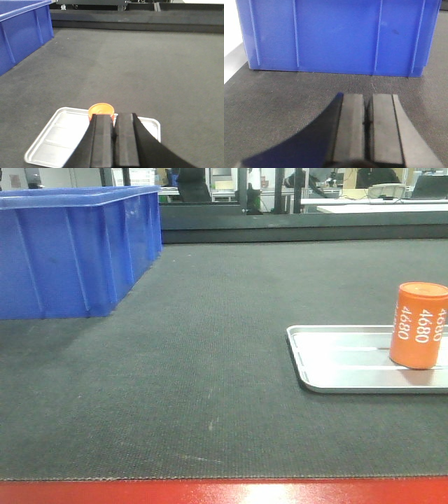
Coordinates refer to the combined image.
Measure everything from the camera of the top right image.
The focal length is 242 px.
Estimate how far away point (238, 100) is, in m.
0.35
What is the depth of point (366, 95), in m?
0.38
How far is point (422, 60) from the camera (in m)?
0.43
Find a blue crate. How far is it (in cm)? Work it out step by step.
Position in the image: (338, 19)
Edges: (238, 11), (436, 20)
Apparent span = √((436 - 238)² + (20 - 11)²) = 198 px
True span ≈ 31.4 cm
Depth = focal length × true span / apparent span = 242 × 31.4 / 198 = 38.4 cm
